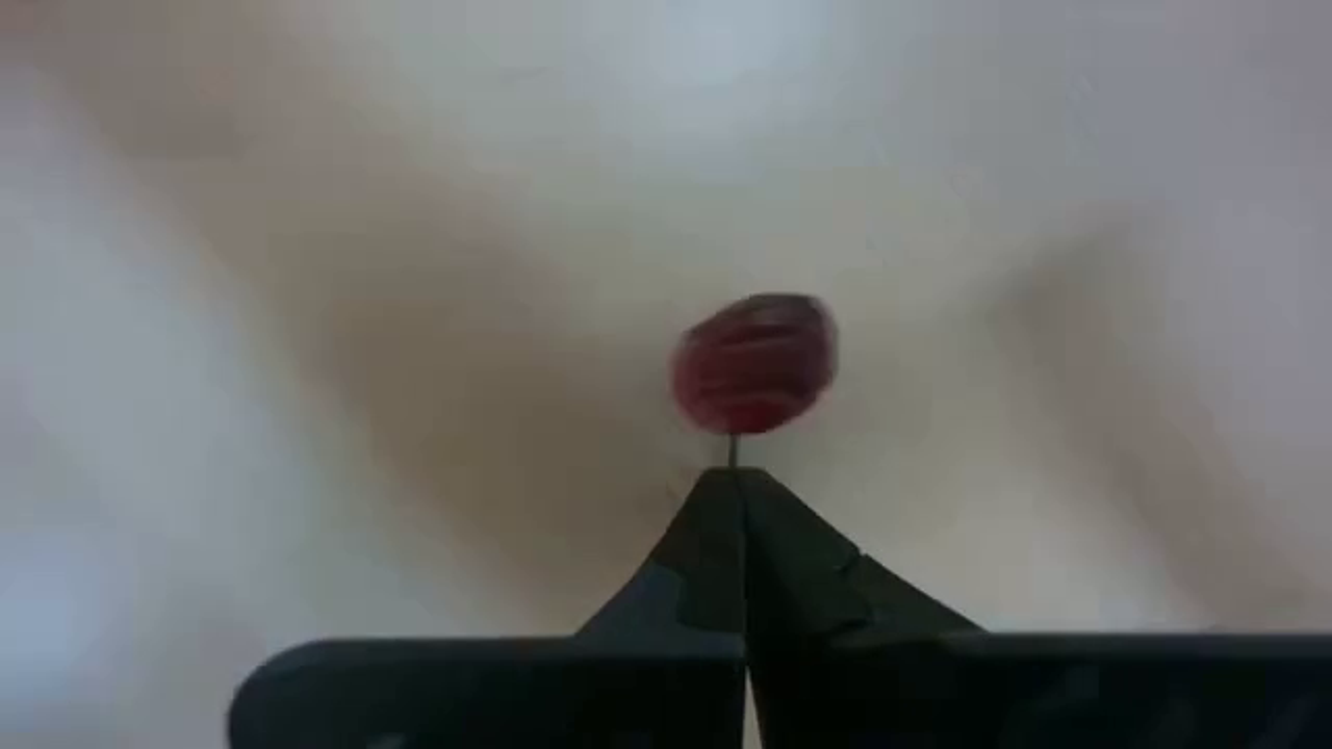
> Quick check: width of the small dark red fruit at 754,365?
~1 inch
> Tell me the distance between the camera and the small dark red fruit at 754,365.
~4 inches
